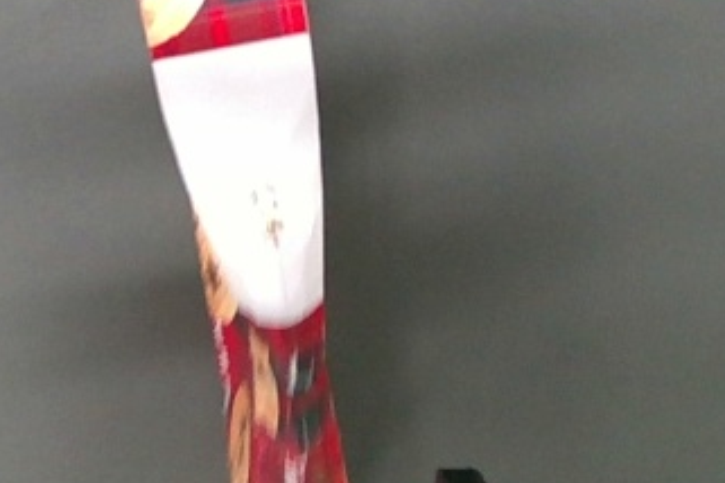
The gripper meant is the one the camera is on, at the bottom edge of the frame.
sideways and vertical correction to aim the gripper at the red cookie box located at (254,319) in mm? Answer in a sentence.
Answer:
Aiming the tool tip at the red cookie box located at (254,319) without moving forward requires 17 millimeters right and 4 millimeters up.
